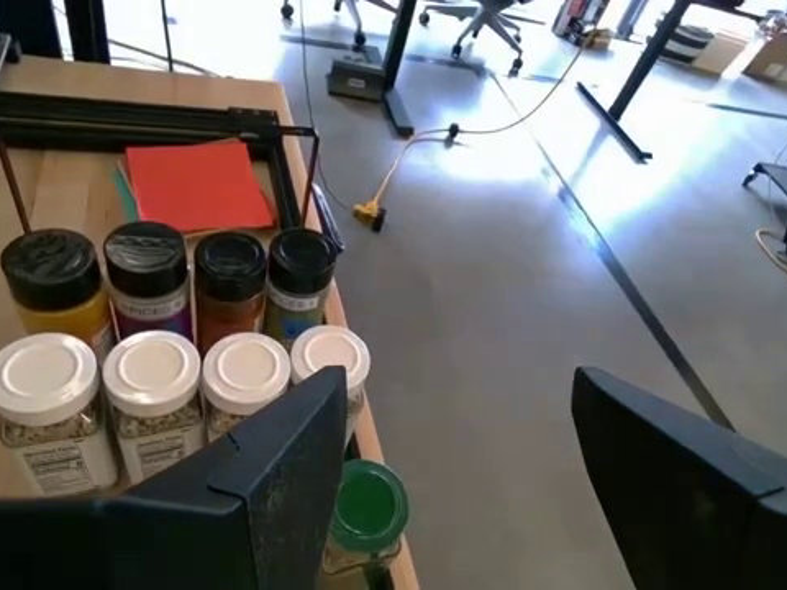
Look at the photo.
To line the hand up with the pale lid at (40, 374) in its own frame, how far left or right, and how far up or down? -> 18.5 centimeters to the left; 6.4 centimeters down
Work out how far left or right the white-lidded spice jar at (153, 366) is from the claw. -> 14.0 centimeters to the left
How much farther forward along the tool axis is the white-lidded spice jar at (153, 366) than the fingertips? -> 13.9 centimeters
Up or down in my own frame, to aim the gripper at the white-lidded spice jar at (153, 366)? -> down
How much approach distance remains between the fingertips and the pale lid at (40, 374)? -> 12.2 centimeters
